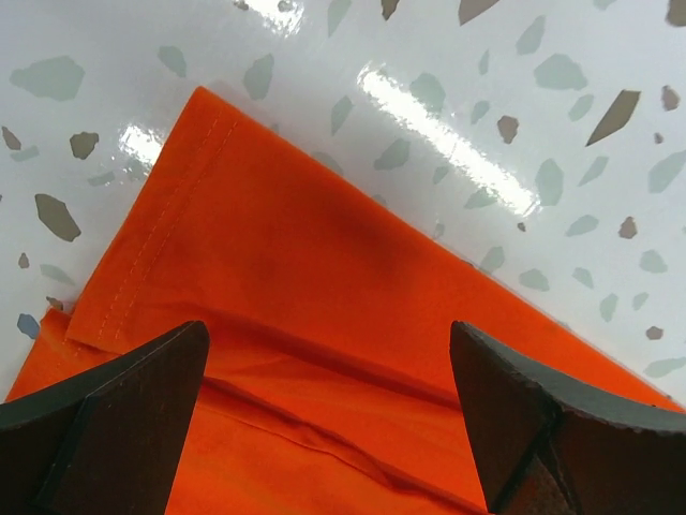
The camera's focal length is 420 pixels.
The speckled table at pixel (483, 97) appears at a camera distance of 0.164 meters.
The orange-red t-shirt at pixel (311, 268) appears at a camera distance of 0.184 meters.
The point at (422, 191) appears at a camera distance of 0.176 meters.
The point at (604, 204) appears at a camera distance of 0.185 meters.
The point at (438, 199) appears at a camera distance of 0.178 meters.
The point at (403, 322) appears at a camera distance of 0.199 meters.
